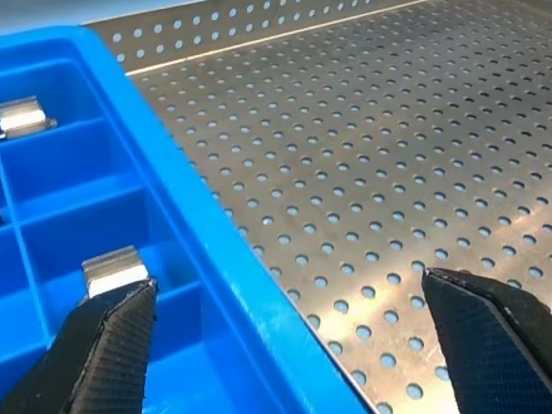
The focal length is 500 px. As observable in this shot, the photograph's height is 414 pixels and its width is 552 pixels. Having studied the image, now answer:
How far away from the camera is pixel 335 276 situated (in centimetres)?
23.0

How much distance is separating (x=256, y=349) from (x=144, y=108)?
0.439 ft

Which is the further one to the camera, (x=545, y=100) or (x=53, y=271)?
(x=545, y=100)

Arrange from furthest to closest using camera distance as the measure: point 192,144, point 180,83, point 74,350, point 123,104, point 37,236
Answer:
1. point 180,83
2. point 192,144
3. point 123,104
4. point 37,236
5. point 74,350

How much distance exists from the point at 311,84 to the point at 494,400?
30.3 centimetres

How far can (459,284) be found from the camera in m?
0.095

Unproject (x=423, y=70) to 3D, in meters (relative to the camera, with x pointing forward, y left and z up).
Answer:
(0.380, -0.110, 0.102)

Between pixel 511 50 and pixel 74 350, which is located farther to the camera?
pixel 511 50

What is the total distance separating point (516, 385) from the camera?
7.4cm

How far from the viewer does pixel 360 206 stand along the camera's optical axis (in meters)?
0.267

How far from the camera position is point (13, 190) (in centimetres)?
22.9

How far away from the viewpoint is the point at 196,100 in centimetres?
33.5

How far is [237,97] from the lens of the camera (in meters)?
0.341

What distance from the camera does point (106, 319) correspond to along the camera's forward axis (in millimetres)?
80

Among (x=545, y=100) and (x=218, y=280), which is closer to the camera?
(x=218, y=280)

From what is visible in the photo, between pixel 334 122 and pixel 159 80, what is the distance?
129mm

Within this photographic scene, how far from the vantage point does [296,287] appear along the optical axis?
0.224m

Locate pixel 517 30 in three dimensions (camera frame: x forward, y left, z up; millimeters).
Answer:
(434, -203, 149)

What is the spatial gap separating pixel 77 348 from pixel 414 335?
0.543 ft

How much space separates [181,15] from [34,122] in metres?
0.169

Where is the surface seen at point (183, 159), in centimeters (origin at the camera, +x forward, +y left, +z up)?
(19.8, 3.7, 1.9)

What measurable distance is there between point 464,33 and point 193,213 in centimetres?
34.8

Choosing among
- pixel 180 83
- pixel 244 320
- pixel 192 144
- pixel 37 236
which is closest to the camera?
pixel 244 320
